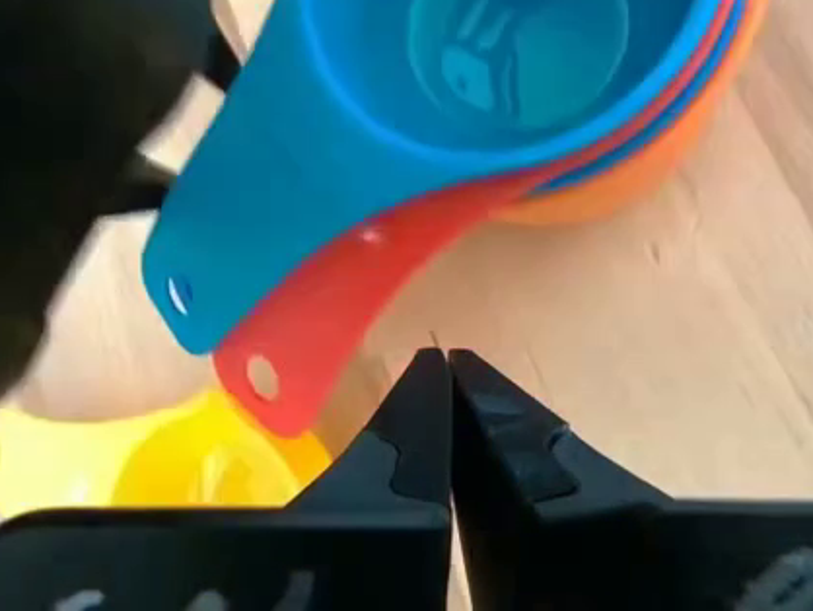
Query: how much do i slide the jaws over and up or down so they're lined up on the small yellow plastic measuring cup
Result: left: 2.6 inches, then down: 2.2 inches
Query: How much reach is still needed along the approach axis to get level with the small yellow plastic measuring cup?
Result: 1.9 inches
